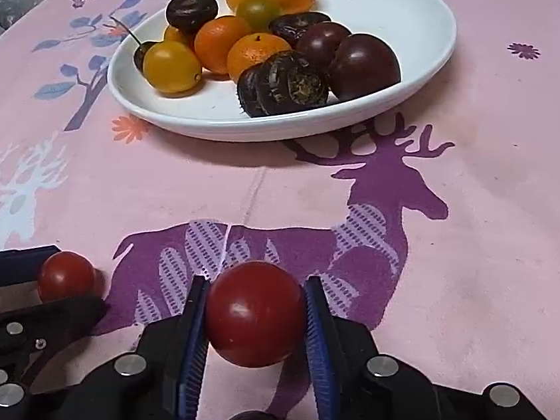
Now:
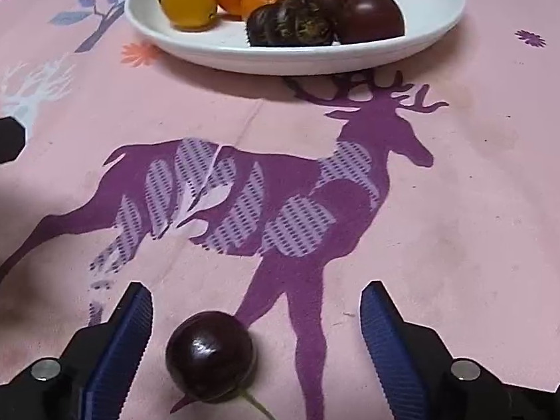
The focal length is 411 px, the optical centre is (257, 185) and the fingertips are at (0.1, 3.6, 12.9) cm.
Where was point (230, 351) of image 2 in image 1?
out of view
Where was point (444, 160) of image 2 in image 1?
[458, 208]
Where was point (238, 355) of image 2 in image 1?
out of view
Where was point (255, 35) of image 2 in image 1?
[248, 101]
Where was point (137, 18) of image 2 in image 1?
[122, 94]
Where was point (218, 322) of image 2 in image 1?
out of view
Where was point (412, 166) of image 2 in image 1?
[427, 220]
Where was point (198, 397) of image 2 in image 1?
out of view
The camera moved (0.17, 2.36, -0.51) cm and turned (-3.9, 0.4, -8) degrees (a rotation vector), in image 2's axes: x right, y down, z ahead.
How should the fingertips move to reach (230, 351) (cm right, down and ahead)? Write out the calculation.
Same point in image 1: out of view, so can't triangulate
Depth ~ 11.8 cm
Right of the camera ~ -0.8 cm
Down from the camera ~ 5.1 cm
Offset = (right, down, depth) - fingertips = (-0.8, 5.1, 11.8) - (0.1, 3.6, 12.9) = (-0.9, 1.5, -1.1) cm
Between the fingers? maybe
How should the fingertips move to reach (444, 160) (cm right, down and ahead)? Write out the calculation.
Same point in image 1: (458, 208)
Lens distortion: too large to triangulate
Depth ~ 18.2 cm
Right of the camera ~ 9.0 cm
Down from the camera ~ -1.2 cm
Offset = (right, down, depth) - fingertips = (9.0, -1.2, 18.2) - (0.1, 3.6, 12.9) = (8.9, -4.8, 5.3) cm
Between the fingers? no
